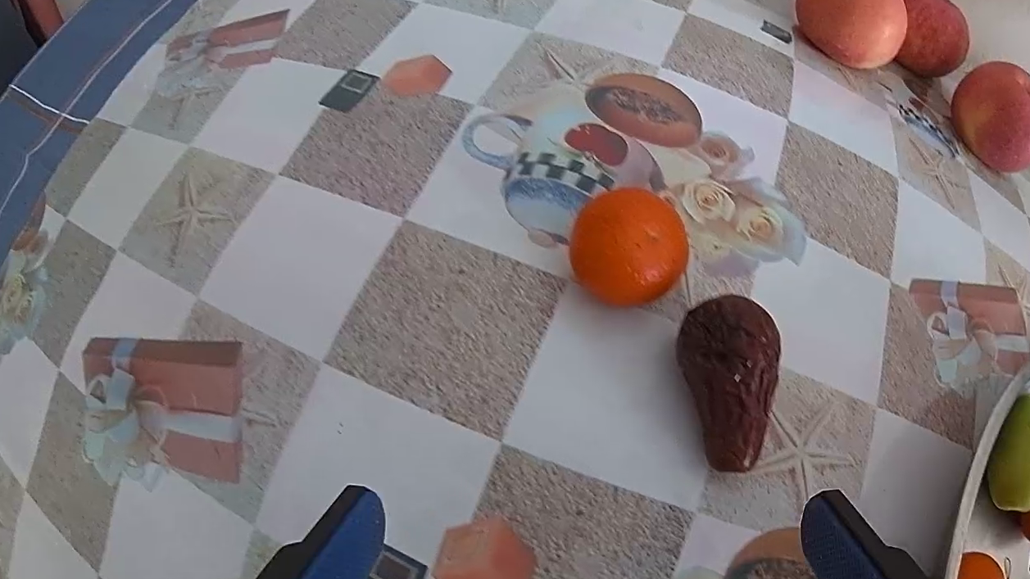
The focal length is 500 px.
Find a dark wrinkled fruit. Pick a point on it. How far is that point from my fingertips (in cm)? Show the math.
Where the fingertips would meet: at (587, 472), depth: about 13.1 cm
Dark wrinkled fruit: at (728, 344), depth: about 14.6 cm
Ahead = object depth - fingertip depth = 14.6 - 13.1 = 1.5 cm
Right of the fingertips: about 4.2 cm
Down from the fingertips: about -3.4 cm
Distance = sqrt(ahead^2 + right^2 + down^2) = sqrt(1.5^2 + 4.2^2 + (-3.4)^2) = 5.6 cm
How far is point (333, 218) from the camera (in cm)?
16.9
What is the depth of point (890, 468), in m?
0.17
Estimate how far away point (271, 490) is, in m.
0.13
